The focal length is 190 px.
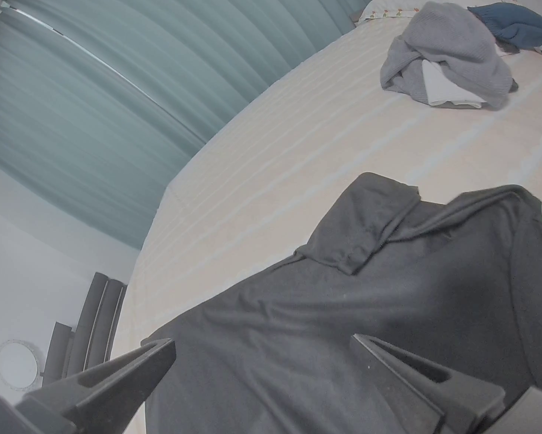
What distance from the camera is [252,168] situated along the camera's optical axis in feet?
1.481

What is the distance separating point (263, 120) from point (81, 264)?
2.230m

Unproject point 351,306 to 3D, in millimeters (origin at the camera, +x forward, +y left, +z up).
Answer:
(154, -73, -78)

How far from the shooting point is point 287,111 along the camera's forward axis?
1.727 feet

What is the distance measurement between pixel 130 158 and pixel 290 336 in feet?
5.733

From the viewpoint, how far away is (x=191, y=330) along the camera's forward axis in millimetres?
263

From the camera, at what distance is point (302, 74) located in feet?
2.181

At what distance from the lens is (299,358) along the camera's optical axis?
15.1 centimetres

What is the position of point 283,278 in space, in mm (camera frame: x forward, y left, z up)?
(218, -15, -72)

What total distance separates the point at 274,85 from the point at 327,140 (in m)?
0.724

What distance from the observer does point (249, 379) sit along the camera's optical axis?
0.534ft

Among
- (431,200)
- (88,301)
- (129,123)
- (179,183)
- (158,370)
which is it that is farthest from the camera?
(88,301)

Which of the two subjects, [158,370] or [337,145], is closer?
[158,370]

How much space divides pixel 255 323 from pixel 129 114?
1601mm

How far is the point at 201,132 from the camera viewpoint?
1.327m

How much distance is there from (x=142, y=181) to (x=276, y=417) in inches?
72.72

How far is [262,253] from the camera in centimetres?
27.1

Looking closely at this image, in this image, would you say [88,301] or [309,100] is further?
[88,301]

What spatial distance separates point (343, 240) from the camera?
0.639 ft

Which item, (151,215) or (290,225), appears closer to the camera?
(290,225)

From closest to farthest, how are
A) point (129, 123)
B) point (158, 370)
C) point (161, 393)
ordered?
point (158, 370) < point (161, 393) < point (129, 123)

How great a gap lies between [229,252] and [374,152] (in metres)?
0.273

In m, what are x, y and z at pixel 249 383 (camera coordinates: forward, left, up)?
(0.160, 0.021, -0.177)
